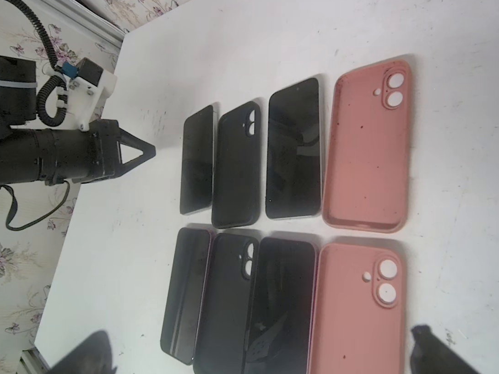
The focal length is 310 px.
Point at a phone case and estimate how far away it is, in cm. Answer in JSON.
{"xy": [366, 171], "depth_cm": 28.9}
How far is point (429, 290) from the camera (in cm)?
23.5
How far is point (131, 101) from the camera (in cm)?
66.4
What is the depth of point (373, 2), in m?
0.34
